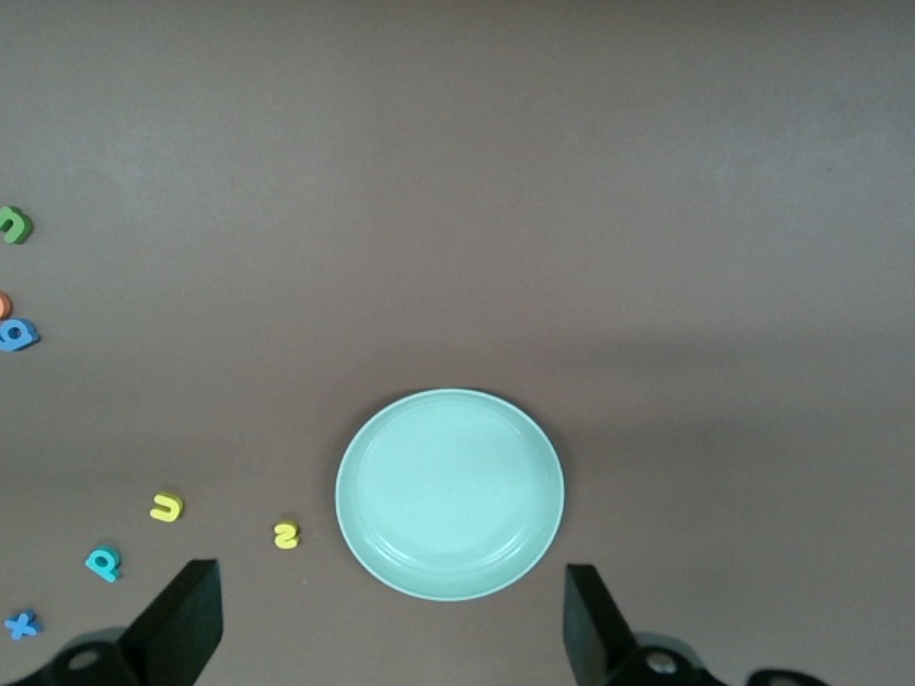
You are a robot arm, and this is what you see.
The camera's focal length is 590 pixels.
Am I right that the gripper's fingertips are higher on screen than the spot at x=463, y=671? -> yes
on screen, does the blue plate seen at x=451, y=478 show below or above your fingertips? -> above
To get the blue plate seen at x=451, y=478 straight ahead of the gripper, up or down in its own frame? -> down
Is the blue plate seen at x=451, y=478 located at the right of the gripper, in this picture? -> yes
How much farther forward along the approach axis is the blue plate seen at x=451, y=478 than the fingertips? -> 35.0 cm
